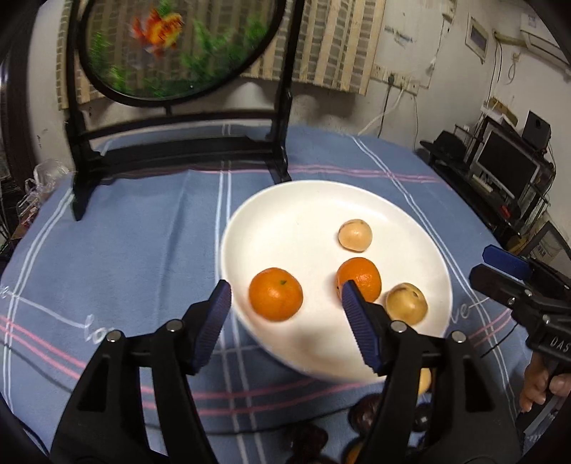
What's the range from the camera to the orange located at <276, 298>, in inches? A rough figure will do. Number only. 6
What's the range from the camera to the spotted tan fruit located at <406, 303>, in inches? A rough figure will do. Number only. 6
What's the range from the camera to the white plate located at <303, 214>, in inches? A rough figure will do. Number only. 11
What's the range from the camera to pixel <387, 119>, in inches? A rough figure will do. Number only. 38
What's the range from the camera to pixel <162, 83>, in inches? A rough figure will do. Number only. 9
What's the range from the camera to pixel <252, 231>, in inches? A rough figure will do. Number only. 9
